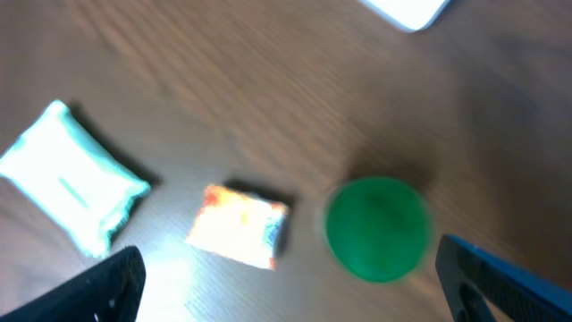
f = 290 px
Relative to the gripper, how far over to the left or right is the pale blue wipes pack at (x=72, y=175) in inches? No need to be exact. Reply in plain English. Best guess: 7 inches to the left.
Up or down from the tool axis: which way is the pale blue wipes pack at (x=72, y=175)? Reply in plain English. You'd move down.
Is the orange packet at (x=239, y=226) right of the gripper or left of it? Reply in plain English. Left.
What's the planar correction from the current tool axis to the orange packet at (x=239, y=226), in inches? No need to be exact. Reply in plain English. It's 1 inch to the left and 3 inches down in the gripper's frame.
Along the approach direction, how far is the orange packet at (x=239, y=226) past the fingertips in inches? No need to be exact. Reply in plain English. Roughly 5 inches.
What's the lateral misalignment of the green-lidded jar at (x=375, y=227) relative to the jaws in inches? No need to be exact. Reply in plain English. About 2 inches to the right.
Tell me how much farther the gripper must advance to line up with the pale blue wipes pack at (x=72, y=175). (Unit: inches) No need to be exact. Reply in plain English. Close to 6 inches.
